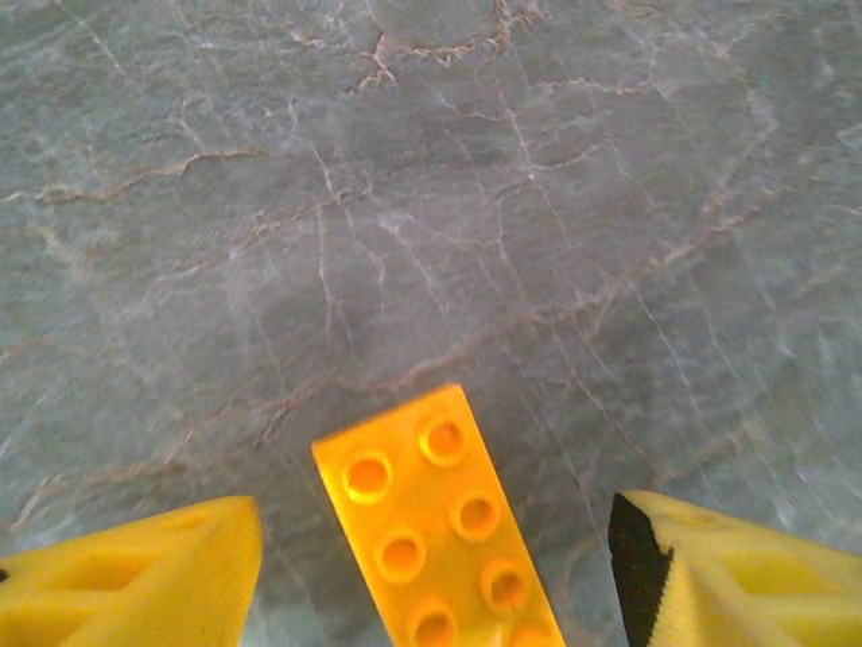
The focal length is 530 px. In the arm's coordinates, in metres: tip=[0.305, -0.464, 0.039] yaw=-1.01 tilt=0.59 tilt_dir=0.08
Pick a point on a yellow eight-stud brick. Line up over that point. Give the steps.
Yellow eight-stud brick: at (418, 514)
Going straight down, the gripper lands at: (419, 509)
Error right in the picture ≈ 0.001 m
Error up in the picture ≈ -0.001 m
Picture right, in the arm's axes = (cos(yaw), sin(yaw)) = (cos(-1.01), sin(-1.01)) = (0.532, -0.847)
Picture up, in the arm's axes = (-sin(yaw), cos(yaw)) = (0.847, 0.532)
Move = error right · picture right + error up · picture up = 0.001 · (0.532, -0.847) + (-0.001) · (0.847, 0.532) = (0.000, -0.001) m
New position = tip + move = (0.305, -0.464) + (0.000, -0.001) = (0.305, -0.465) m
Distance to move = √(0.000² + (-0.001)²) = 0.001 m
Lined up already (within 0.02 m)? 0.001 < 0.02, so yes
